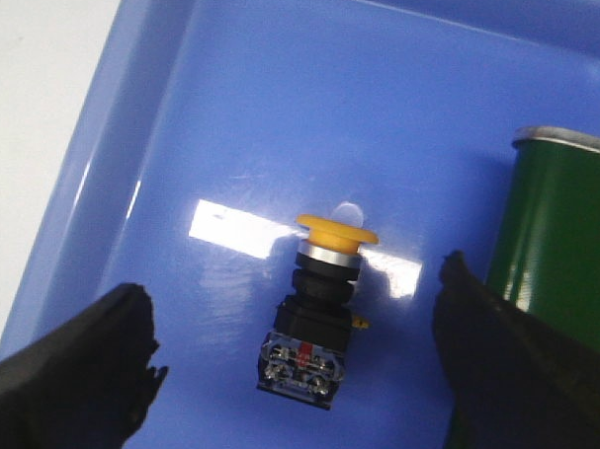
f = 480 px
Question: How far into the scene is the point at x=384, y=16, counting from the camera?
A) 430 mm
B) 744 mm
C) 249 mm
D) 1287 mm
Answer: C)

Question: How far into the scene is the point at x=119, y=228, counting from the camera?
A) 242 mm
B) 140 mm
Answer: A)

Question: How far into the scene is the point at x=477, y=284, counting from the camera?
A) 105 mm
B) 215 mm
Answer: A)

